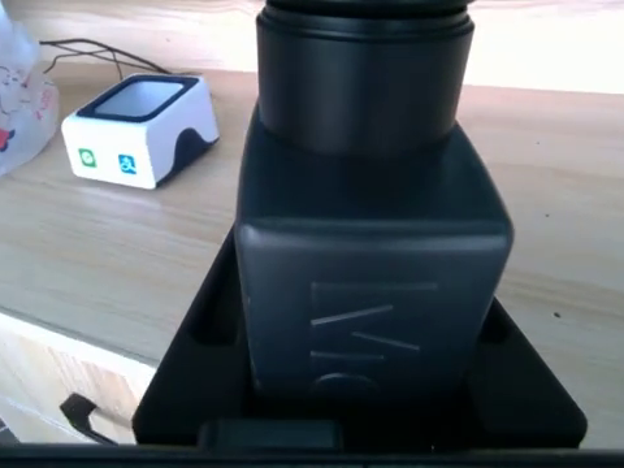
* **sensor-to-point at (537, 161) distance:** 380 mm
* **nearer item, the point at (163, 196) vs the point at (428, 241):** the point at (428, 241)
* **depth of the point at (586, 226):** 303 mm
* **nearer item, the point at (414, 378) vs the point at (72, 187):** the point at (414, 378)
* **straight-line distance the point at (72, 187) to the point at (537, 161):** 426 mm
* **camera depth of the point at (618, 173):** 357 mm
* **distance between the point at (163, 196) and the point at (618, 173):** 386 mm
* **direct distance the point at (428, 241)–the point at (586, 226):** 304 mm
